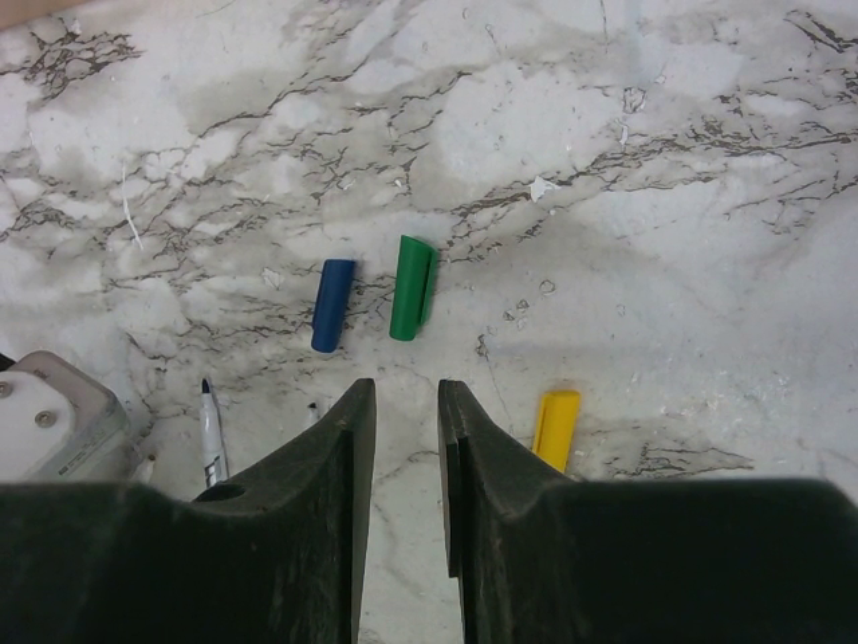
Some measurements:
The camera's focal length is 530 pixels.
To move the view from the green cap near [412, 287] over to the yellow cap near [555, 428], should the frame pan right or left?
right
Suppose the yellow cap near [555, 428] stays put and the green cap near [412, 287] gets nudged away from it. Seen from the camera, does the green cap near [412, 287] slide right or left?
left
